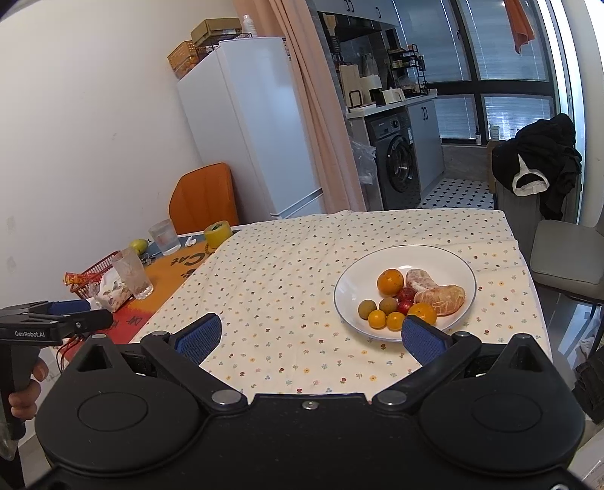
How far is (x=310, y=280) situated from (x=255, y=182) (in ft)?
2.812

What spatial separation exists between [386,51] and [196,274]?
2.852m

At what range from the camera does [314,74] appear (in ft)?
3.992

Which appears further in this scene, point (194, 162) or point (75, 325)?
point (194, 162)

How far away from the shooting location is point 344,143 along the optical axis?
141.0 centimetres

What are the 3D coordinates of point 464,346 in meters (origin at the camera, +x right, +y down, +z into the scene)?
(0.049, 0.031, 0.076)

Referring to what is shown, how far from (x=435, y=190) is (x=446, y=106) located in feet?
3.010

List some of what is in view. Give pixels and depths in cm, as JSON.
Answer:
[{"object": "shallow white ceramic bowl", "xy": [351, 278], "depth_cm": 43.7}]

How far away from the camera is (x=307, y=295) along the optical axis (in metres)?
0.479

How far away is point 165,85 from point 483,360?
174.1 cm

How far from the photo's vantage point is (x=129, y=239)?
4.153 feet

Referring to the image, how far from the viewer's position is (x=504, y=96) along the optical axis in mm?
1853

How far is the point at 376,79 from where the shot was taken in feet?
6.492

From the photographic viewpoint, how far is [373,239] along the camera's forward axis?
579mm

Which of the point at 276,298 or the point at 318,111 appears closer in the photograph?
the point at 276,298

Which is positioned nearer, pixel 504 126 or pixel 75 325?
pixel 75 325

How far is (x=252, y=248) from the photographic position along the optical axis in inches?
27.31

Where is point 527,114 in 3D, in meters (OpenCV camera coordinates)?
(1.999, -1.242, 1.784)
